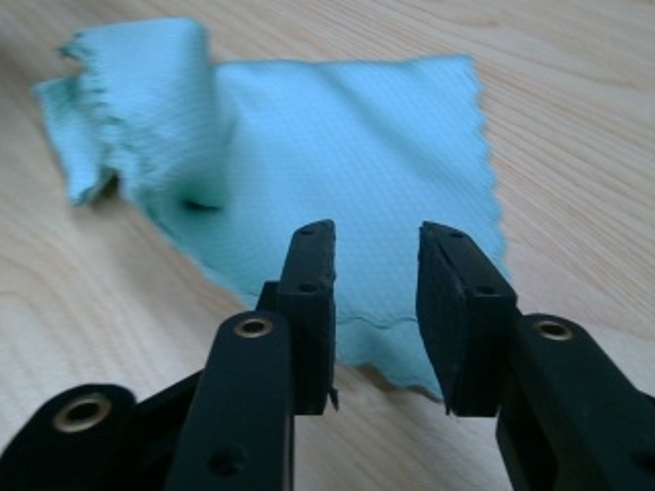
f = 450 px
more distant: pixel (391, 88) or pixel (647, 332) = pixel (391, 88)
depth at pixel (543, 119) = 17.1 cm
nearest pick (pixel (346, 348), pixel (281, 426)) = pixel (281, 426)
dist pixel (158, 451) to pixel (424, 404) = 7.9 cm
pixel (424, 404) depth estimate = 12.1 cm
